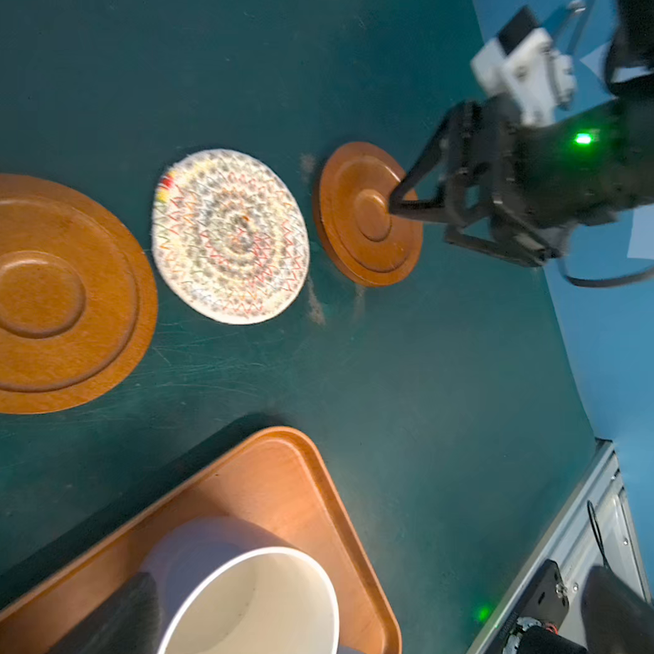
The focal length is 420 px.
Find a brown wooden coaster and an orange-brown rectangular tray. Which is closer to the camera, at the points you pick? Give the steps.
Brown wooden coaster: pixel (9, 276), depth ~ 20.3 cm
Orange-brown rectangular tray: pixel (268, 485), depth ~ 27.9 cm
Comparison: 20.3 < 27.9
Closer: brown wooden coaster
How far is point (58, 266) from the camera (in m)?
0.215
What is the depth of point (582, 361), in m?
0.567
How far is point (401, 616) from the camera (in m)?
0.350
